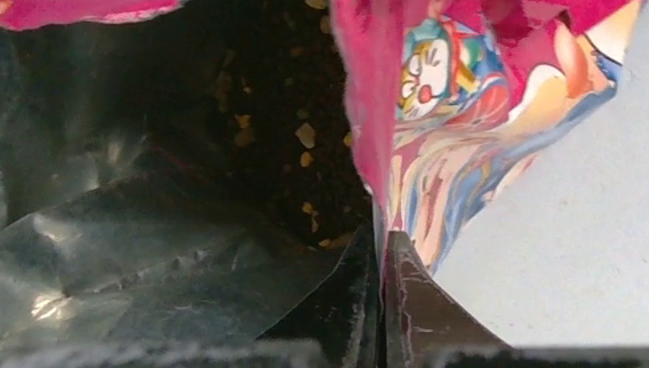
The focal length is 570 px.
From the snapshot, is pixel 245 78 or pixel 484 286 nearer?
pixel 245 78

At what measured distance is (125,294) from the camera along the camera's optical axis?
0.28 m

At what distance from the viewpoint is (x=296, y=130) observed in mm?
345

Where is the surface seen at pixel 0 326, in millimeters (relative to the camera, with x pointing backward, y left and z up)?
(-234, 122, -54)

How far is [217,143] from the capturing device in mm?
376

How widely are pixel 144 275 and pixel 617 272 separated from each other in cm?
29.8

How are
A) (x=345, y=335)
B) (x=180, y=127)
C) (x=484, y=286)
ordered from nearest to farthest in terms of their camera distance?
(x=345, y=335) → (x=180, y=127) → (x=484, y=286)

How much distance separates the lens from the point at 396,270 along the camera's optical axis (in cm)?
11.0

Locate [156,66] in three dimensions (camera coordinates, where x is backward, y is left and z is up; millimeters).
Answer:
(-318, 89, 63)

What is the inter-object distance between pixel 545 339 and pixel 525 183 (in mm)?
125

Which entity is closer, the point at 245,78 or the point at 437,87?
the point at 437,87

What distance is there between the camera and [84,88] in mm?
270

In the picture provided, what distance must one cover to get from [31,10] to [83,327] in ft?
0.58

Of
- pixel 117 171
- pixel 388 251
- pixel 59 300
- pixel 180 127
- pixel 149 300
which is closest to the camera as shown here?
pixel 388 251

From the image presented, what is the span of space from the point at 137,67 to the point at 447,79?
8.11 inches

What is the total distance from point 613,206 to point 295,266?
0.694 ft

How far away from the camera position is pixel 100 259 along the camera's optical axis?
281 mm

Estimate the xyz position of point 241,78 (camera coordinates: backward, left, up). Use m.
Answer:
(-0.363, 0.050, 0.066)

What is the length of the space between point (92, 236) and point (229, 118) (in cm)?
12.5

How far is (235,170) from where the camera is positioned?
0.38m

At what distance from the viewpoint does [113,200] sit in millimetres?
300

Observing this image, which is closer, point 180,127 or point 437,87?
point 437,87

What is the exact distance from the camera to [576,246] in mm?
383
